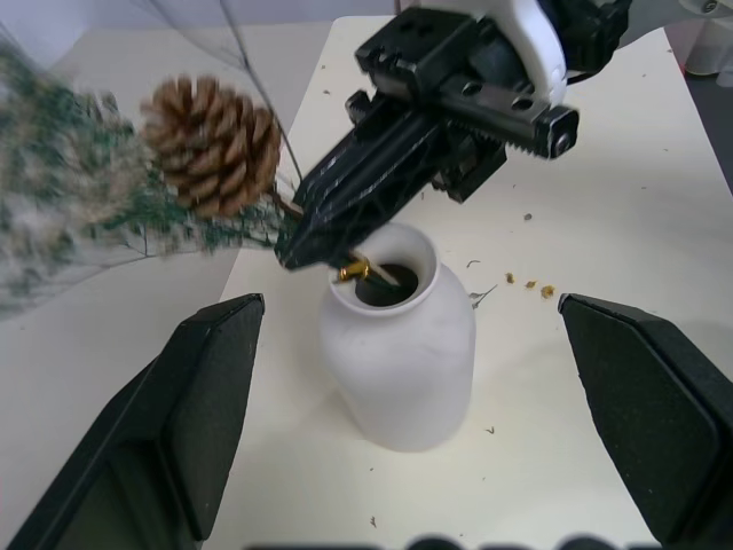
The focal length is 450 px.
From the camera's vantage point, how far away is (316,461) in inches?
10.04

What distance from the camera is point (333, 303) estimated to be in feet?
0.56

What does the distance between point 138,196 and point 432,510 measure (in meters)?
0.20

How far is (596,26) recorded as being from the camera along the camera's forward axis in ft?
0.51

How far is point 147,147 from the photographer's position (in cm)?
13.7

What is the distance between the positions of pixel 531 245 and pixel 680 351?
10.29 inches

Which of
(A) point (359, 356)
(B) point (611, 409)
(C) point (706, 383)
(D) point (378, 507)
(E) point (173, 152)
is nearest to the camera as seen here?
(C) point (706, 383)

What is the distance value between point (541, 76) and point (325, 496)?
0.737 ft

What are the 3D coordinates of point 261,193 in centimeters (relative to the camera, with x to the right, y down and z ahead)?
(-3.2, -2.6, 14.0)

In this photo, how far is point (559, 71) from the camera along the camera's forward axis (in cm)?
14.7

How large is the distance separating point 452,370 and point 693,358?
0.12m

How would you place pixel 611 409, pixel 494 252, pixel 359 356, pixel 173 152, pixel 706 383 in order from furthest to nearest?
pixel 494 252, pixel 359 356, pixel 173 152, pixel 611 409, pixel 706 383

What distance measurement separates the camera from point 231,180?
0.13 metres

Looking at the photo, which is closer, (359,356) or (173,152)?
(173,152)

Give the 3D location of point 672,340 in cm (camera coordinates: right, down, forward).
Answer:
(5.0, 1.0, 7.2)

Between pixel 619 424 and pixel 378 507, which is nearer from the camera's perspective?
pixel 619 424

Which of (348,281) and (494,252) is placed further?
(494,252)

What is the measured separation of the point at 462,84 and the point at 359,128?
3.7 cm

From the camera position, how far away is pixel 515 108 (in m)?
0.13

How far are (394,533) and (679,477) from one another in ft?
0.64

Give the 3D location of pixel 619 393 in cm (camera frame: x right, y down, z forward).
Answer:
(4.6, 2.1, 8.1)

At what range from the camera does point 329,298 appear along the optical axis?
0.17 m

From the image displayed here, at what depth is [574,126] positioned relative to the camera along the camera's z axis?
0.12m
